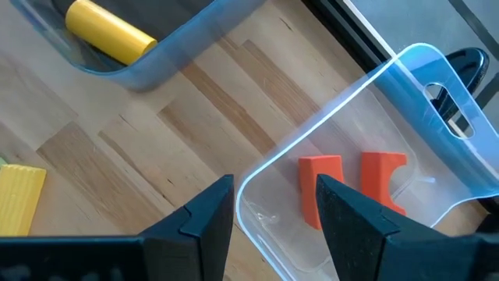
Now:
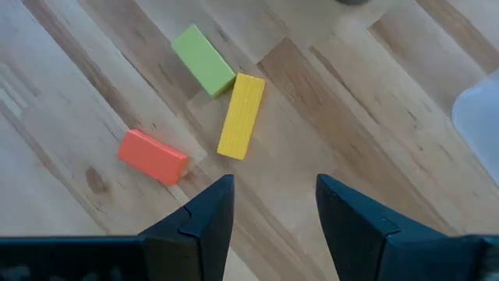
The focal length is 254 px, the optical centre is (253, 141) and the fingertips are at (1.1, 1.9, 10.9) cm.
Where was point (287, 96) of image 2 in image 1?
[75, 184]
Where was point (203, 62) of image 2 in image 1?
out of view
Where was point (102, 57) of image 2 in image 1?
out of view
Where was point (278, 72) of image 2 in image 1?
[64, 159]
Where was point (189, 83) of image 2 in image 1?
out of view
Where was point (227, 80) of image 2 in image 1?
out of view
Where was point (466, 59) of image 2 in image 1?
[246, 142]
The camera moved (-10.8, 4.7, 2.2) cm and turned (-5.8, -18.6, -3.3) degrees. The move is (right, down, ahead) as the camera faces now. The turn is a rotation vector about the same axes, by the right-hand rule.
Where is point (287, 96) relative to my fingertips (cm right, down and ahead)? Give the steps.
Same point in image 1: (75, 184)
Lens distortion: small
Corrected for the turn = (75, 184) rotated by (5.8, 18.6, 3.3) degrees = (178, 147)
Shift in x = 178 − 287 = -109 px
Pixels from centre = 178 − 253 = -75 px
Depth = (focal length × move right − pixels from centre × move ahead) ÷ shift = (254 × (-10.8) − (-75) × 2.2) ÷ (-109) = (-2743.2 − (-165)) ÷ (-109) = -2578.2 ÷ (-109) = 23.7 cm
Right of the camera = (x − centre x) × depth ÷ focal length = (287 − 253) × 23.7 ÷ 254 = 3.2 cm
Down from the camera = (y − centre y) × depth ÷ focal length = (96 − 141) × 23.7 ÷ 254 = -4.2 cm
From the fingertips = (right, down, depth) − fingertips = (3.2, -4.2, 23.7) − (1.1, 1.9, 10.9) = (2.1, -6.1, 12.8) cm
Would closing now pinch that exact spot? no
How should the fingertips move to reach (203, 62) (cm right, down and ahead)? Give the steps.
Same point in image 1: out of view, so can't triangulate
Depth ≈ 22.4 cm
Right of the camera = (x − centre x) × depth ÷ focal length = (203 − 253) × 22.4 ÷ 254 = -4.4 cm
Down from the camera = (y − centre y) × depth ÷ focal length = (62 − 141) × 22.4 ÷ 254 = -7.0 cm
From the fingertips = (right, down, depth) − fingertips = (-4.4, -7.0, 22.4) − (1.1, 1.9, 10.9) = (-5.5, -8.9, 11.5) cm
Would closing now pinch that exact spot? no
